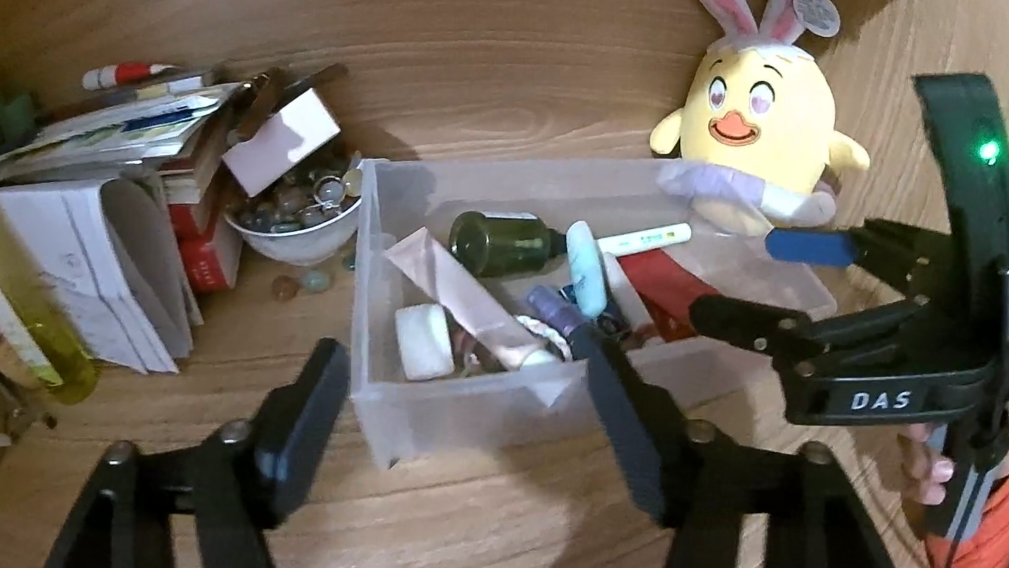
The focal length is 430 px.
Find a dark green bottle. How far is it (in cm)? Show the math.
Position in the image: (495, 245)
Edges: (507, 213), (507, 275)
Size in pixels = 275 - 213 = 62 px
Real size: about 3.9 cm
Distance from the camera = focal length * real size / size in pixels = 430 * 3.9 / 62 = 27.0 cm
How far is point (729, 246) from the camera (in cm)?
28.5
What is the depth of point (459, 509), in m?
0.174
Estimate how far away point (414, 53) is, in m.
0.304
